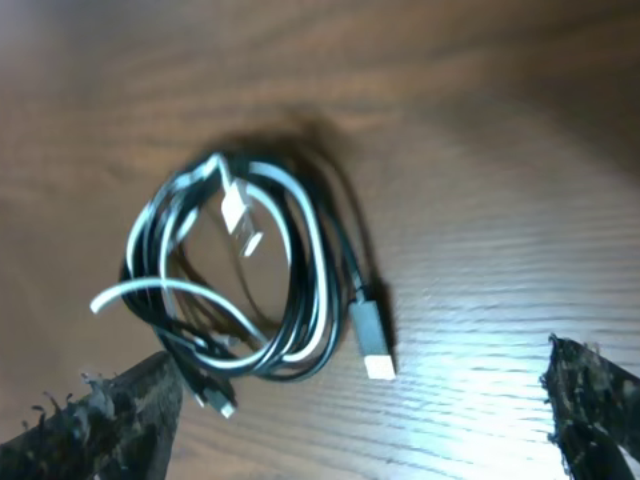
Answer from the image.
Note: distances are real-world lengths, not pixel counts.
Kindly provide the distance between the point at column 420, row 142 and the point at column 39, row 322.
34.8 cm
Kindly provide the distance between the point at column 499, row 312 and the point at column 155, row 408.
13.3 cm
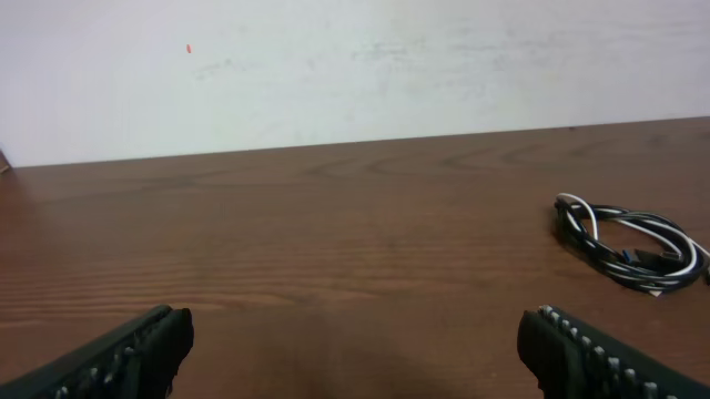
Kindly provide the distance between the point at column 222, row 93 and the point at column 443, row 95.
35.1 cm
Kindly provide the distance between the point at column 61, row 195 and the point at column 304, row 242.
39.2 cm
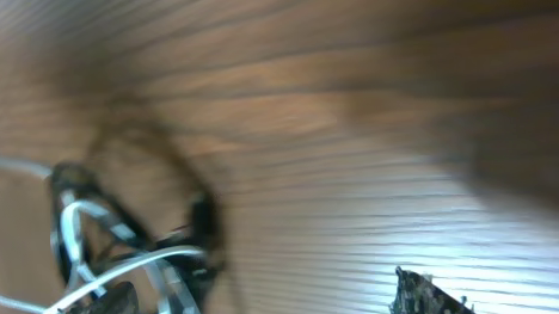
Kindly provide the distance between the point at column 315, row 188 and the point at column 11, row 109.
28.9 cm
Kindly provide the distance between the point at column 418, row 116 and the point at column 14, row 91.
31.3 cm
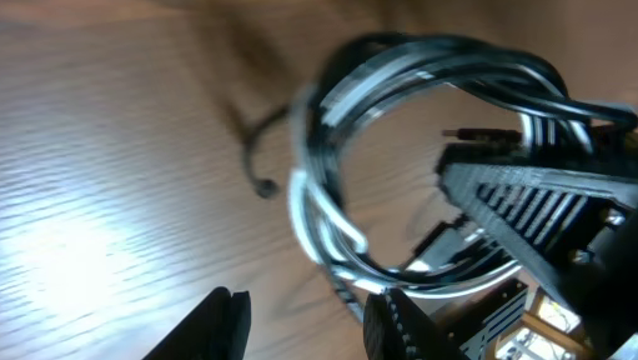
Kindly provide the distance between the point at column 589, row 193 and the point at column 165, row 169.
20.3 cm
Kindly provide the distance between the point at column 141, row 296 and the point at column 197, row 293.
3.7 cm
